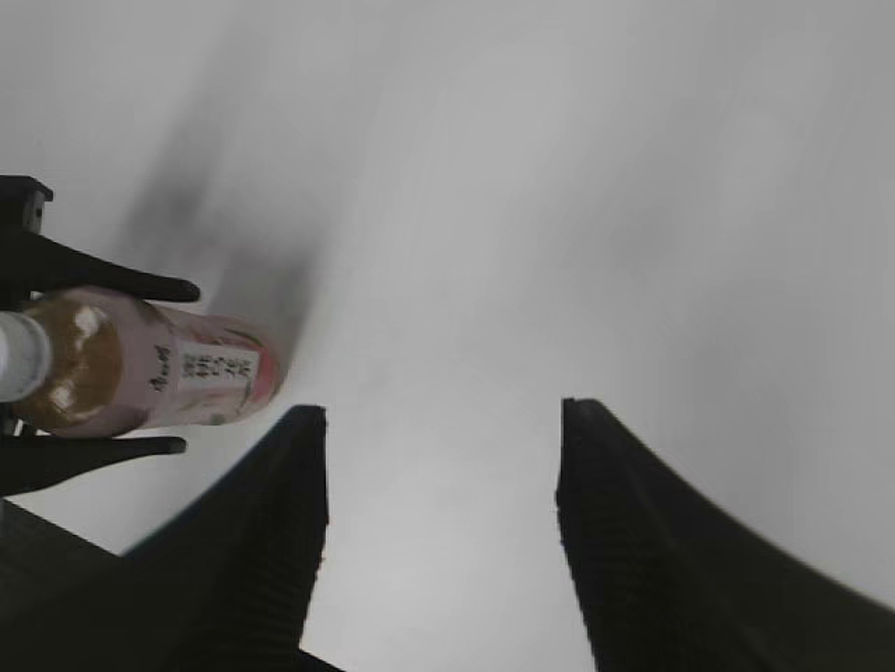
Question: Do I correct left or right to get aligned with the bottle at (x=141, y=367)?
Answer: Left.

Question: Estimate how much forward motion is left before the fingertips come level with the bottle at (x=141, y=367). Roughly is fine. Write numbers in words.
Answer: Fifteen centimetres.

